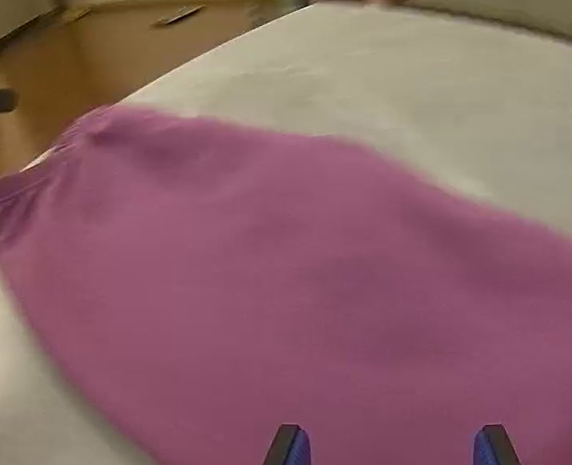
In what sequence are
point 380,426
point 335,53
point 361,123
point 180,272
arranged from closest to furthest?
point 380,426, point 180,272, point 361,123, point 335,53

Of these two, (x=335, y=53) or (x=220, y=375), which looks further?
(x=335, y=53)

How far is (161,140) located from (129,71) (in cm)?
194.9

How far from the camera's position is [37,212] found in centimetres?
36.6

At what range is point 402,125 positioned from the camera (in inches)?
13.39

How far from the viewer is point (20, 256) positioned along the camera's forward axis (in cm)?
32.8

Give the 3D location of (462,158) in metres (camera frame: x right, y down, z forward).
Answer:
(0.110, -0.049, 0.297)

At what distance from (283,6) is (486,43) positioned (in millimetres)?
1801

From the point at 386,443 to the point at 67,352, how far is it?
0.589 feet

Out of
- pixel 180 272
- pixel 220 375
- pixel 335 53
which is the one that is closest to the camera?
pixel 220 375

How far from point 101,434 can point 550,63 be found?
44.5 cm

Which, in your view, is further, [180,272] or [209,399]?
[180,272]

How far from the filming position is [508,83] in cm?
36.4

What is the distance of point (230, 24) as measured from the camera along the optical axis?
217.0cm

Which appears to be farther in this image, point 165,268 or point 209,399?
point 165,268

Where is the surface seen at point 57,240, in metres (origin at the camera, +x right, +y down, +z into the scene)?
(-0.163, 0.000, 0.323)

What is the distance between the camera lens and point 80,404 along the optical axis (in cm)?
22.6

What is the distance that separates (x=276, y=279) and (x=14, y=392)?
16.8cm

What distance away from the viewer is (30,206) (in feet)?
1.24

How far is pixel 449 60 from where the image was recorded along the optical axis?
0.41 metres

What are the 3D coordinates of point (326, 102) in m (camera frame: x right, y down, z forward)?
(0.030, -0.106, 0.391)

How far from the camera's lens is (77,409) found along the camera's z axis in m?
0.22

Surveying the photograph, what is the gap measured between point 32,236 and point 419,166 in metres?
0.28
